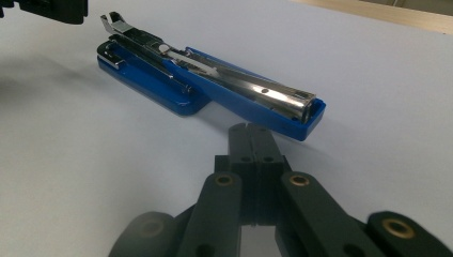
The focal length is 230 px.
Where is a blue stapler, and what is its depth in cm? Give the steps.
Location: (183, 77)
Edges: (192, 114), (215, 58)
Size in pixels = √((215 − 192)² + (114 − 58)²) = 61 px
Physical size ≈ 4.3 cm
Depth = focal length × physical size ÷ size in pixels = 230 × 4.3 ÷ 61 = 16.2 cm
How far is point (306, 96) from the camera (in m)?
0.12
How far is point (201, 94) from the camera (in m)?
0.17
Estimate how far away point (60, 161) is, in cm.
15.5
